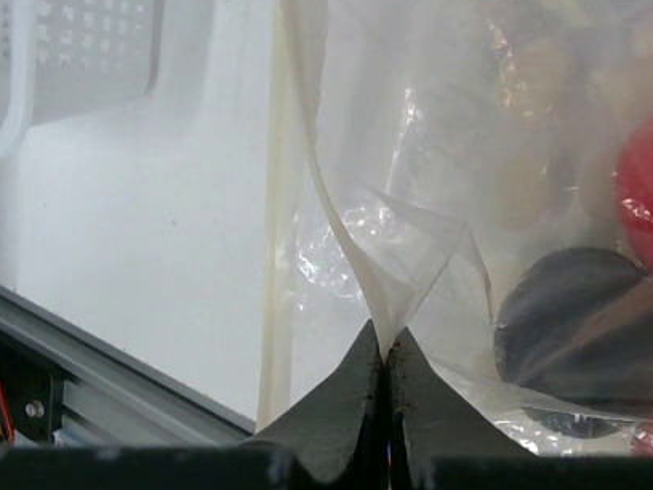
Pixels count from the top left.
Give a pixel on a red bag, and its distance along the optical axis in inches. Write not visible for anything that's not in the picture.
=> not visible
is the spot at pixel (365, 127) further away than 6 in from cam
(yes/no)
=> Yes
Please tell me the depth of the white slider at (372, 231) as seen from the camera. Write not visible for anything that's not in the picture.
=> not visible
So how far away from us is the spot at pixel (445, 234) in this picture?
=> Its depth is about 11.3 in.
Can the camera see the zip-top bag right now? (yes/no)
=> Yes
